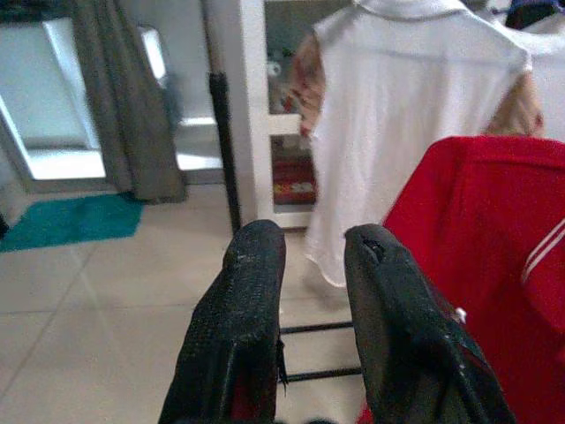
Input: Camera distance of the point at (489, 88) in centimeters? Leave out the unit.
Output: 46.0
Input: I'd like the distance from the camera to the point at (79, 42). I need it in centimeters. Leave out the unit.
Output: 105.7
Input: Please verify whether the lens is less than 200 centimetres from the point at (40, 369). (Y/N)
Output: Y.
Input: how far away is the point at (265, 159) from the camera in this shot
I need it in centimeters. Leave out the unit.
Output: 112.5
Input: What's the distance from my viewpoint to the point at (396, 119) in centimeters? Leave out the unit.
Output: 56.5
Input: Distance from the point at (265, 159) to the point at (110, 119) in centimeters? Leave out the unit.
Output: 55.3
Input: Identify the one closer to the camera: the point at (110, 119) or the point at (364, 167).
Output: point at (364, 167)
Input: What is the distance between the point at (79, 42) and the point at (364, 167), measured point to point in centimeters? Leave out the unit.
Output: 95.0
